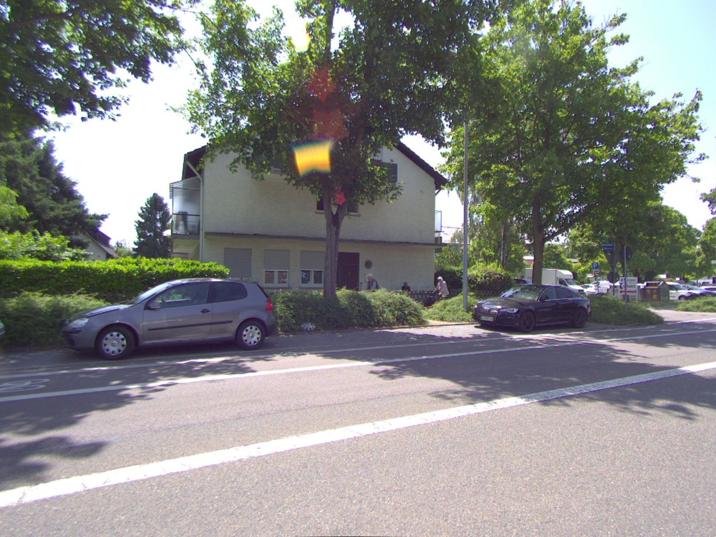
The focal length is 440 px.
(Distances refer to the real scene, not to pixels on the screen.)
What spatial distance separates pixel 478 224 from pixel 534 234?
29.2ft

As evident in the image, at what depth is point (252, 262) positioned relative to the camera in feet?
67.0

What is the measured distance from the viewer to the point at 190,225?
79.4ft

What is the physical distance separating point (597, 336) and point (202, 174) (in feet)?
53.9

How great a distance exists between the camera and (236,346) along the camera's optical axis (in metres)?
9.37

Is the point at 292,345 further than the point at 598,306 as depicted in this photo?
No

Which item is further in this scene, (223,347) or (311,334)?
(311,334)

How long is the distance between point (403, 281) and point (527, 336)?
1124 cm

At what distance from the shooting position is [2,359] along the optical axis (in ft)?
25.0

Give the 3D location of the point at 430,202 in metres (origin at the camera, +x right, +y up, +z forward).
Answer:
(3.95, 3.51, 24.24)

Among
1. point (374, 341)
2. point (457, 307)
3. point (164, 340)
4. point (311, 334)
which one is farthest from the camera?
point (457, 307)

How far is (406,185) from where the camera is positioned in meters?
23.7

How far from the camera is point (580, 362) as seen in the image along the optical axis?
7.71 metres

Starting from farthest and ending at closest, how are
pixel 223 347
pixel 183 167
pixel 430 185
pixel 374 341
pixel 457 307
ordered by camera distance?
pixel 430 185 → pixel 183 167 → pixel 457 307 → pixel 374 341 → pixel 223 347

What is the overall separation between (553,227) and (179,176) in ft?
62.2

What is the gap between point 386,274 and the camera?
912 inches

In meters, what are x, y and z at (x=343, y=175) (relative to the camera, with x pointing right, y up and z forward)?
(-0.42, 2.56, 12.65)

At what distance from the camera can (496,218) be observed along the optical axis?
24470mm

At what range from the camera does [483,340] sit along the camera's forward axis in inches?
428

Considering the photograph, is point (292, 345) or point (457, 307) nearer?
point (292, 345)

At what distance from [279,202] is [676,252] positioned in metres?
66.9

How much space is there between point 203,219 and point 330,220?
8.48 m

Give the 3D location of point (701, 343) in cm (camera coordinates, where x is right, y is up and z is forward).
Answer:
(788, -166, 1020)
